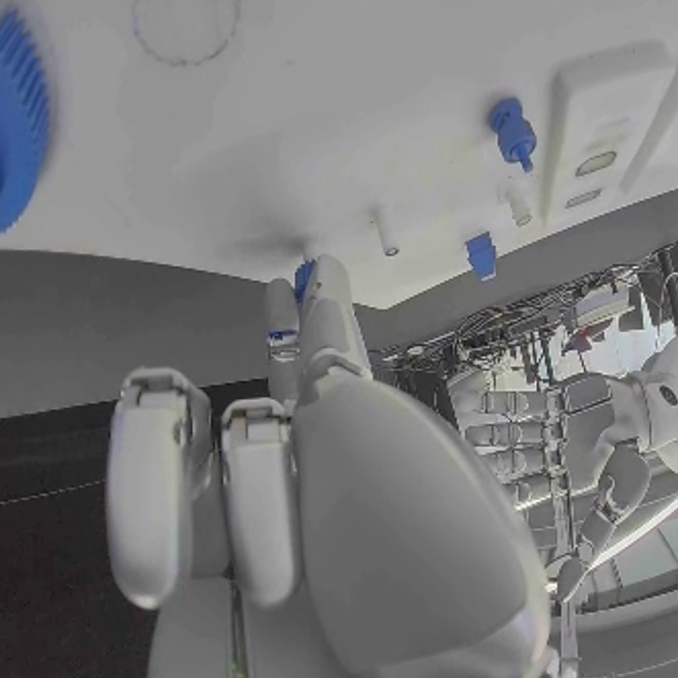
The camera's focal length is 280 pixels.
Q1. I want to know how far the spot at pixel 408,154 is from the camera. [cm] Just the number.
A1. 9.7

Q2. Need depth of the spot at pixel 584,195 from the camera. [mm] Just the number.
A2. 118

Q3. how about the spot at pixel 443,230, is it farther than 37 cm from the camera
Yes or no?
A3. no

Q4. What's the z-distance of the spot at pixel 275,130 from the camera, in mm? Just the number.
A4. 76

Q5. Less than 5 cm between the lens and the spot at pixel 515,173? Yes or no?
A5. no

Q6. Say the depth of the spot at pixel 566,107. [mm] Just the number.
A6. 66

